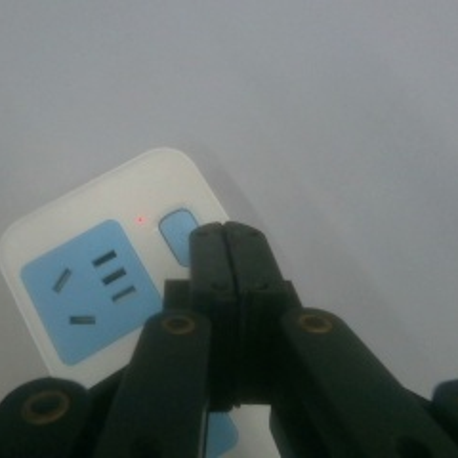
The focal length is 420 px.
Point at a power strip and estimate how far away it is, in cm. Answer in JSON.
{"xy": [92, 252], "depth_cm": 13.1}
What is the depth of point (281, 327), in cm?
7.3
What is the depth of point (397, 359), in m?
0.154
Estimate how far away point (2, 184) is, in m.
0.167
